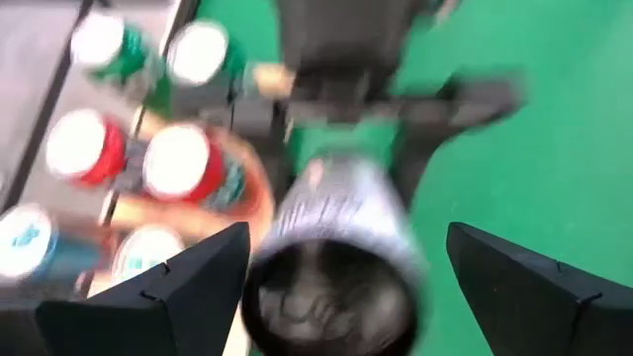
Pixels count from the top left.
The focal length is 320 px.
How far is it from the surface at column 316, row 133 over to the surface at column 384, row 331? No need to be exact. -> approx 36 cm
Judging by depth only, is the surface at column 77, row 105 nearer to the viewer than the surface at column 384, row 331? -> No
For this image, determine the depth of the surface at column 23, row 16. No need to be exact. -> Its depth is about 59 cm.
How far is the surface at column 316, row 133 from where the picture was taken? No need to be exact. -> It's 44 cm away.
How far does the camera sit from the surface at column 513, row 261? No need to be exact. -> Roughly 8 cm from the viewpoint.
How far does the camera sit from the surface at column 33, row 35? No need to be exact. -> 57 cm or so.
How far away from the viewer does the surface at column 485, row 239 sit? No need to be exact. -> Somewhere near 9 cm.
